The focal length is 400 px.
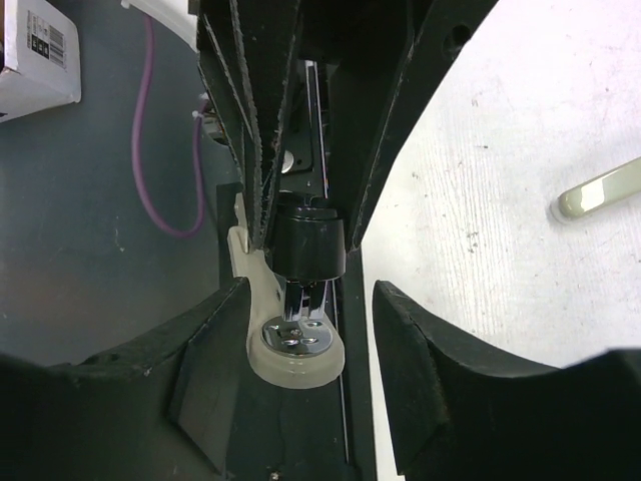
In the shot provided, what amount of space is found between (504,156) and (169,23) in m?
0.352

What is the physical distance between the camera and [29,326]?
518 mm

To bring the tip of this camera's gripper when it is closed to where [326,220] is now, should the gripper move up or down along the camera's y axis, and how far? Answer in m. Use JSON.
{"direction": "up", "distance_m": 0.025}

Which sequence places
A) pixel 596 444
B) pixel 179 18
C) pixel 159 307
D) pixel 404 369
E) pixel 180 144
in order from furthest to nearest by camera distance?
pixel 180 144 → pixel 159 307 → pixel 179 18 → pixel 404 369 → pixel 596 444

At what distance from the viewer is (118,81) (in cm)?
55.0

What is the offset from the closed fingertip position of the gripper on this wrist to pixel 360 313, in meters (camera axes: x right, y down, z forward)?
(0.048, 0.061, 0.275)

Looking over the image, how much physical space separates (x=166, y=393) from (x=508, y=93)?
1.530 feet

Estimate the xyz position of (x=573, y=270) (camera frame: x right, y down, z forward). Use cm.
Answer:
(25.0, 3.0, 38.4)

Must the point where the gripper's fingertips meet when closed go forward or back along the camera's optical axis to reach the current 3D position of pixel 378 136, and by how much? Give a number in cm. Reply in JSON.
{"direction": "back", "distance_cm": 2.5}

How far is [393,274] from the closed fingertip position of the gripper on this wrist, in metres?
0.286

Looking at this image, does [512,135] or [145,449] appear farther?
[512,135]

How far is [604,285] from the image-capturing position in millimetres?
375

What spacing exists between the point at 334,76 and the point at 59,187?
1.790 feet

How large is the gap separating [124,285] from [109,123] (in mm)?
227

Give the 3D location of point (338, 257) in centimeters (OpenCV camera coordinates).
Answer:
(0.7, 0.6, 13.7)

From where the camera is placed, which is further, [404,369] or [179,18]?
[179,18]

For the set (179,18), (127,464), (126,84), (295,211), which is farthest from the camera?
(126,84)

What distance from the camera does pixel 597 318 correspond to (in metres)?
0.372

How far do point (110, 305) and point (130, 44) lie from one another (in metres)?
0.366

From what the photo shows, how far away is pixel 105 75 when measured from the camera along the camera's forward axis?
557 millimetres

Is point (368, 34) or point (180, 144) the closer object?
point (368, 34)

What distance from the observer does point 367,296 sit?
0.425m

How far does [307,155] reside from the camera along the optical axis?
46.2 cm

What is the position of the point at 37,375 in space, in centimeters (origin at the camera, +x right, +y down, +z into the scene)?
(-2.9, 1.4, 4.0)

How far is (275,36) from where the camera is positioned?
10.1cm

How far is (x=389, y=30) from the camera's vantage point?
0.113 meters

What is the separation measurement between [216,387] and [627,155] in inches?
18.03
